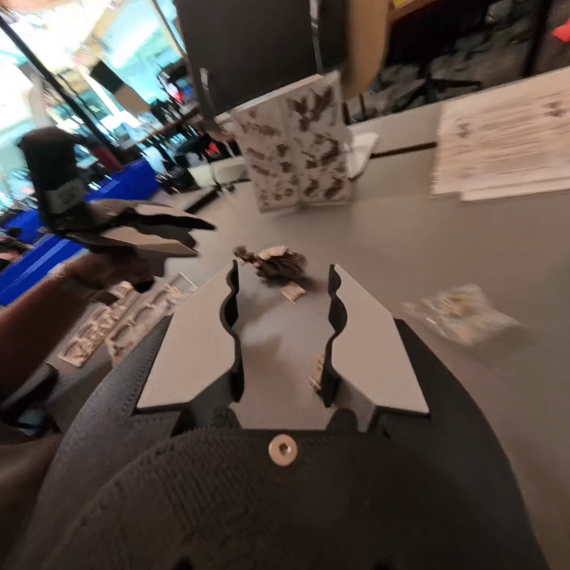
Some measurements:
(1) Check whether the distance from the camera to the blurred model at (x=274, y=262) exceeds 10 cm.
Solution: Yes
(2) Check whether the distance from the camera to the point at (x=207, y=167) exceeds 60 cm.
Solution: Yes
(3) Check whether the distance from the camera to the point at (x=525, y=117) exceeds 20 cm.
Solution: Yes
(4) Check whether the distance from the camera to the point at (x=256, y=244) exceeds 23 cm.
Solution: Yes
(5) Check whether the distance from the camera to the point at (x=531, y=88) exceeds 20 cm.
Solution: Yes
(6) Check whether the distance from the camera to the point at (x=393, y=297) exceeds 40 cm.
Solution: No
